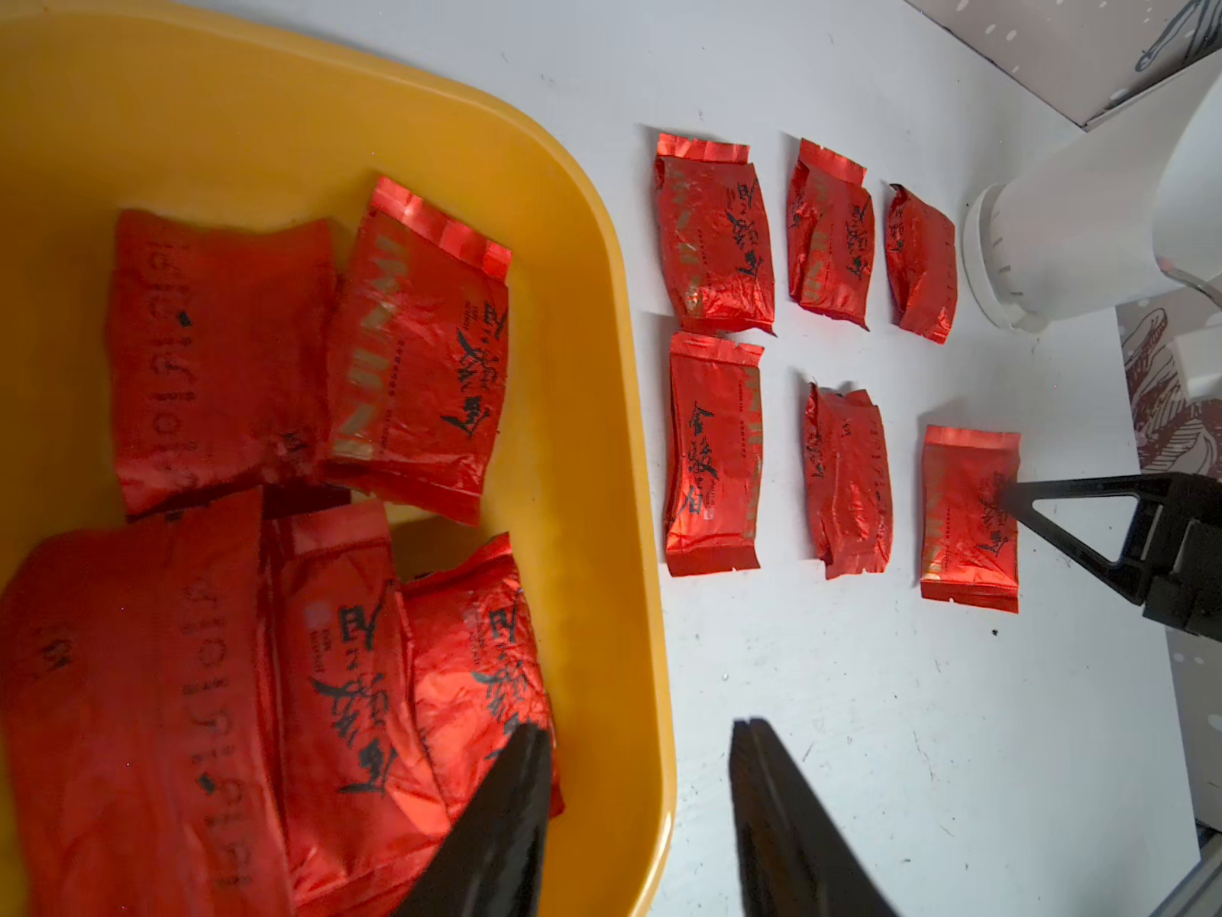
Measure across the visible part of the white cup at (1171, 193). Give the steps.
True size ≈ 12.5 cm
Edge pixels: (1122, 106), (1218, 274)
Size in the image = √((1218 - 1122)² + (274 - 106)²) = 193 px
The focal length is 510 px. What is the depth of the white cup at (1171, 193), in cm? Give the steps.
Depth = focal length × true size / size in the image = 510 × 12.5 / 193 = 33.0 cm
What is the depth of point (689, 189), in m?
0.252
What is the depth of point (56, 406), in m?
0.144
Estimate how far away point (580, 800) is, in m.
0.173
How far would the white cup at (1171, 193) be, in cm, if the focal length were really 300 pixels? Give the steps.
Depth = focal length × true size / size in the image = 300 × 12.5 / 193 = 19.4 cm
